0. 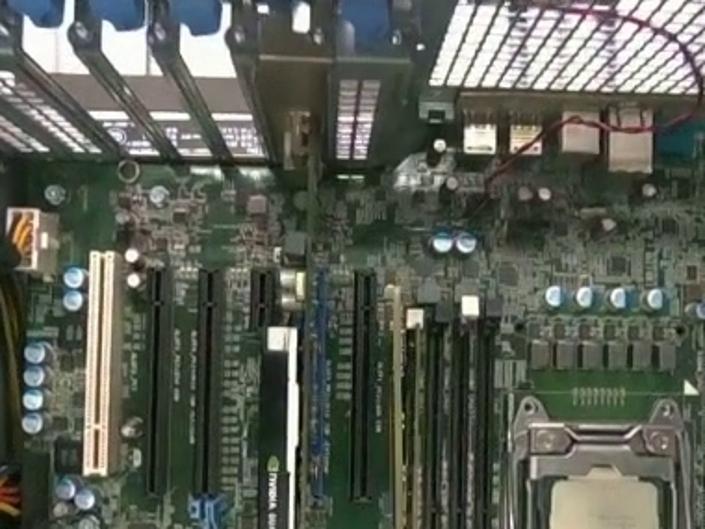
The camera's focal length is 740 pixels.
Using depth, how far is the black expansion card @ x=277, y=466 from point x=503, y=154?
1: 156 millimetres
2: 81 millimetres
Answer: 1: 156 millimetres
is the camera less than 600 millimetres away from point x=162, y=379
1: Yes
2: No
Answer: 1: Yes
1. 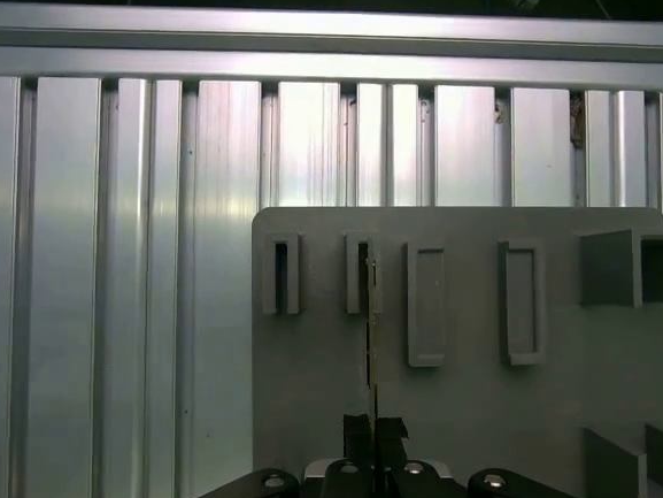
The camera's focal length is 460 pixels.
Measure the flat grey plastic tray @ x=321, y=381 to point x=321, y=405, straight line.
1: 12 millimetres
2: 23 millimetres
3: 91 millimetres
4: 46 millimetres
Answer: 1: 12 millimetres
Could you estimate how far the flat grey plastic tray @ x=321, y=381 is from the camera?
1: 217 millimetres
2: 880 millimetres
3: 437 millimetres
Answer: 1: 217 millimetres
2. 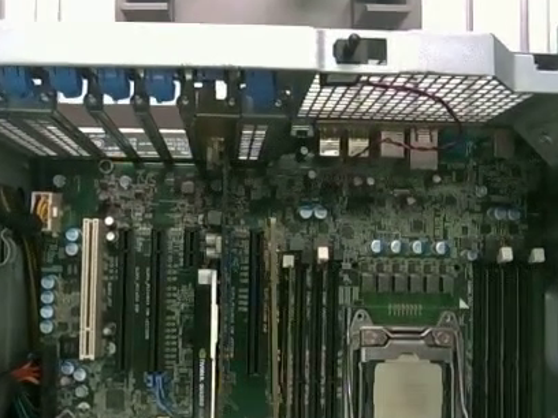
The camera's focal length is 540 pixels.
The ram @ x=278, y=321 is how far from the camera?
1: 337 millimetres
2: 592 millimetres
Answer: 1: 337 millimetres
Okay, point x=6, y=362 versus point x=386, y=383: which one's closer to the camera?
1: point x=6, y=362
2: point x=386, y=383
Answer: 1: point x=6, y=362
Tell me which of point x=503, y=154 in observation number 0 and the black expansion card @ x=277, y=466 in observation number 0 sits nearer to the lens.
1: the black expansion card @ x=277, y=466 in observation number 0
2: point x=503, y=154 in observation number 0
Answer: 1: the black expansion card @ x=277, y=466 in observation number 0
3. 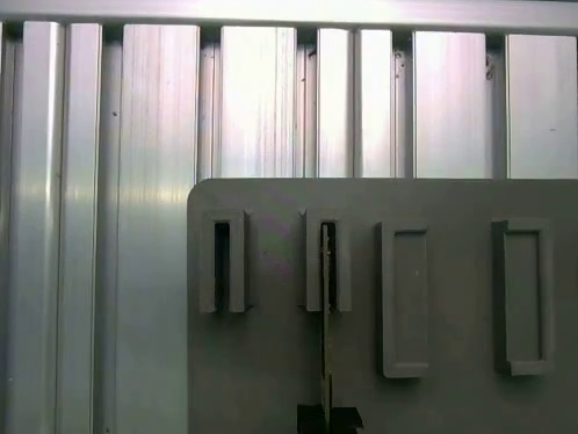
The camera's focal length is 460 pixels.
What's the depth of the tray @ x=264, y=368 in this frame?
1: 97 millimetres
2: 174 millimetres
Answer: 2: 174 millimetres
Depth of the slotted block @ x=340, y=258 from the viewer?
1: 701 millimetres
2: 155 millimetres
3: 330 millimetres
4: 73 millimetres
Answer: 2: 155 millimetres
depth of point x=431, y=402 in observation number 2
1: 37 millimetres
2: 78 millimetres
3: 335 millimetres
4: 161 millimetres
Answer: 3: 335 millimetres
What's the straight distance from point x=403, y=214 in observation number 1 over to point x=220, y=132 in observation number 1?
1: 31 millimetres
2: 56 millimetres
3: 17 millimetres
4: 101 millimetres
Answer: 4: 101 millimetres
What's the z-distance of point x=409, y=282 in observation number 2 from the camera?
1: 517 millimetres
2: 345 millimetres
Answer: 2: 345 millimetres
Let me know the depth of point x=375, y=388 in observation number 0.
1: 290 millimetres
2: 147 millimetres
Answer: 1: 290 millimetres
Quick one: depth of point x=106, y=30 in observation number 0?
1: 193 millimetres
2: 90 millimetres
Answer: 1: 193 millimetres
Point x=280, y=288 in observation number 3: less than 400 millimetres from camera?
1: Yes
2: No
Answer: 1: Yes
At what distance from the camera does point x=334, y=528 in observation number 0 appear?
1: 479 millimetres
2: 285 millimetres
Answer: 2: 285 millimetres
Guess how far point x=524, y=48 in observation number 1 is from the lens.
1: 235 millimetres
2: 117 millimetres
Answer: 1: 235 millimetres
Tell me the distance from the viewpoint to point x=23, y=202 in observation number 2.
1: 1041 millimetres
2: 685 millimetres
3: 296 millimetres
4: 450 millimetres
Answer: 3: 296 millimetres
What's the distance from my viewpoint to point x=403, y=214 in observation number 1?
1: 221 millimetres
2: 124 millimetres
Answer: 1: 221 millimetres
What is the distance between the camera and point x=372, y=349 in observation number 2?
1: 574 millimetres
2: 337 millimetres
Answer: 2: 337 millimetres
